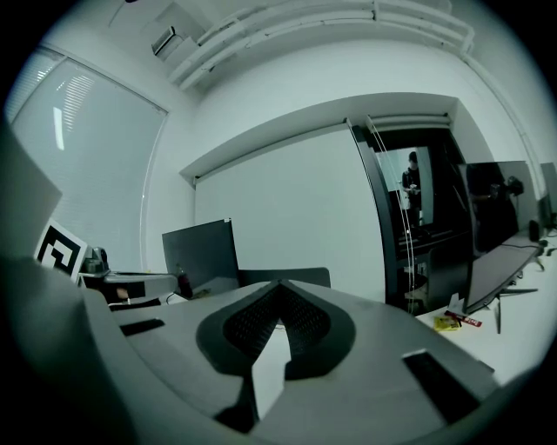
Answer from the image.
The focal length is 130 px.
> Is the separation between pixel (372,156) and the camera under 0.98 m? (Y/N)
Y
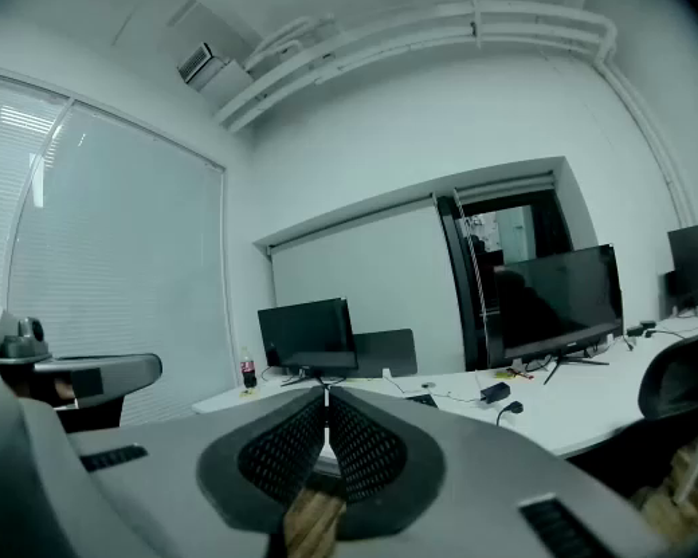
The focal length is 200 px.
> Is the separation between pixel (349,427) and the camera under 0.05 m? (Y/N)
N
